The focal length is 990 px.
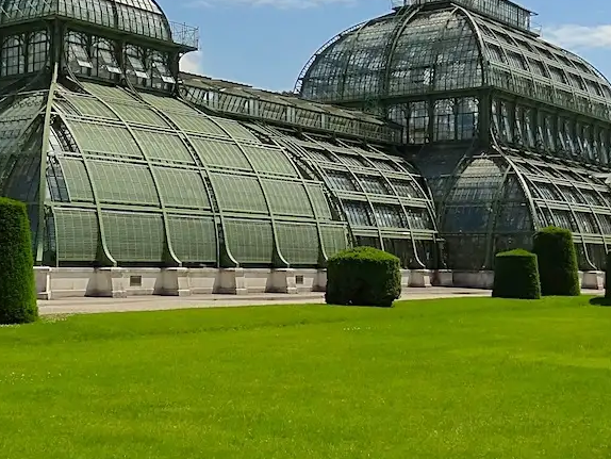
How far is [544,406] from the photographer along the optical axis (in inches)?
661

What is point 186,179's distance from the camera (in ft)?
176

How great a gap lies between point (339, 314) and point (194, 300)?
1035 centimetres

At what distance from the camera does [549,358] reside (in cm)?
2323

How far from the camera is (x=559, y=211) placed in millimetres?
74681

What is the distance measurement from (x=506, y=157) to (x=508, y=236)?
831cm

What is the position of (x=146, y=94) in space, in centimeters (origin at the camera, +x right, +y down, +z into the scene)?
(-1025, -870, 6263)

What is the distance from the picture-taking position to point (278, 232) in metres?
57.8

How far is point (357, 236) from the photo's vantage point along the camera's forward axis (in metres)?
66.4

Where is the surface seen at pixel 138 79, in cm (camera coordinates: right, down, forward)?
(-1077, -970, 6282)

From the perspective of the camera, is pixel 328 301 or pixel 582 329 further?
pixel 328 301

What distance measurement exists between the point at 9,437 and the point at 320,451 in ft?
14.5

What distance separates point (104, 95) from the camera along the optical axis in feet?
187

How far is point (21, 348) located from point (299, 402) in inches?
419

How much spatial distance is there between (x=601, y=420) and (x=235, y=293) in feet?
123

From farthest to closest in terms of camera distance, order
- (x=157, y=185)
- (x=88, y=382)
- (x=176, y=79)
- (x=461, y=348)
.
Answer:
1. (x=176, y=79)
2. (x=157, y=185)
3. (x=461, y=348)
4. (x=88, y=382)

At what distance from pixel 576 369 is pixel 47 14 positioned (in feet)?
146

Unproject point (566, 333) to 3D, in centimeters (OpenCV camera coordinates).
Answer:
(752, 300, 2929)

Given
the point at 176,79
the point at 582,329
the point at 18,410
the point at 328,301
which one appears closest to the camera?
the point at 18,410

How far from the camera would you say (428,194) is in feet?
251

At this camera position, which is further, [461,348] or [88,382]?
[461,348]

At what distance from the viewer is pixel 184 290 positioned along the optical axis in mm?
50290

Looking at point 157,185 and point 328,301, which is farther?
point 157,185
